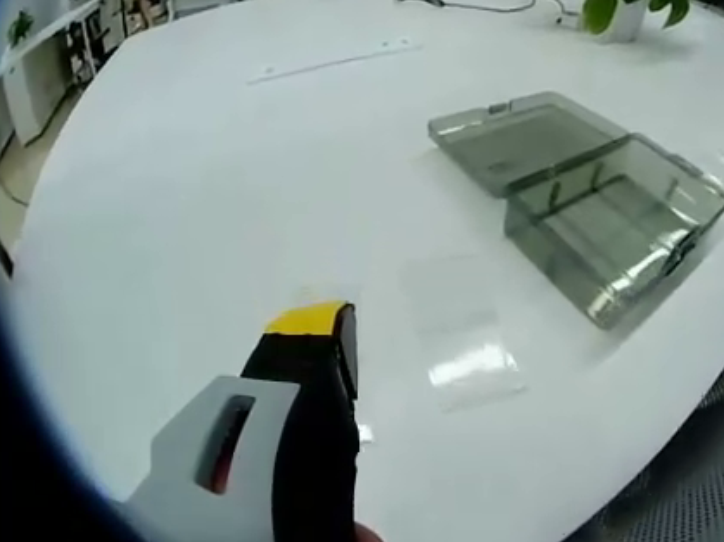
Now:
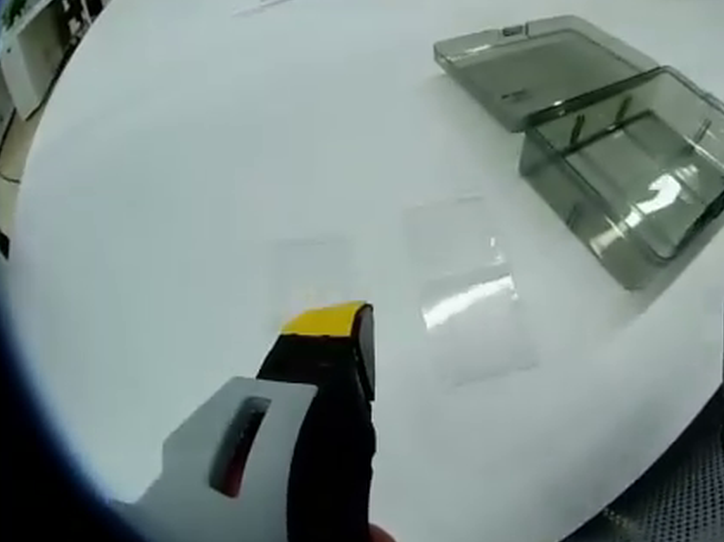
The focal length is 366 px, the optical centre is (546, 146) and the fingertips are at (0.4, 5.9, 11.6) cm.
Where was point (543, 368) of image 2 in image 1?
[528, 398]
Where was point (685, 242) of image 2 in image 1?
[653, 287]
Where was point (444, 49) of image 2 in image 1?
[437, 126]
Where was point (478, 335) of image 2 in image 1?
[468, 369]
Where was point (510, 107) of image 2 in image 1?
[495, 177]
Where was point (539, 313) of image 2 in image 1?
[524, 351]
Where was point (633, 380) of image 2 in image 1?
[610, 407]
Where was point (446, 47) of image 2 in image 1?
[439, 124]
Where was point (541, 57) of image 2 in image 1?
[523, 131]
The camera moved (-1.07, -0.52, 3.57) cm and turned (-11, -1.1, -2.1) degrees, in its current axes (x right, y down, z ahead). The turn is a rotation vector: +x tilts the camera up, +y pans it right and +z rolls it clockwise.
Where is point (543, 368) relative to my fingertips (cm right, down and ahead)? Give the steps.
In image 1: (528, 398)
Lens distortion: too large to triangulate
Depth by eye ≈ 15.9 cm
Right of the camera ≈ -0.2 cm
Down from the camera ≈ 11.2 cm
Offset = (right, down, depth) − fingertips = (-0.2, 11.2, 15.9) − (0.4, 5.9, 11.6) = (-0.6, 5.3, 4.3) cm
If I closed now, would that point be between the fingertips? no
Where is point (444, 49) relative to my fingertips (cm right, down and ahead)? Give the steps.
In image 1: (437, 126)
Lens distortion: small
With the camera's turn undone = (437, 126) rotated by (11, 1.1, 2.1) degrees = (444, 50)
Shift in y = 50 − 49 = 1 px, too small to triangulate
Depth by eye ≈ 27.6 cm
Right of the camera ≈ -8.1 cm
Down from the camera ≈ -7.8 cm
Offset = (right, down, depth) − fingertips = (-8.1, -7.8, 27.6) − (0.4, 5.9, 11.6) = (-8.5, -13.7, 16.0) cm
If I closed now, would that point be between the fingertips? no
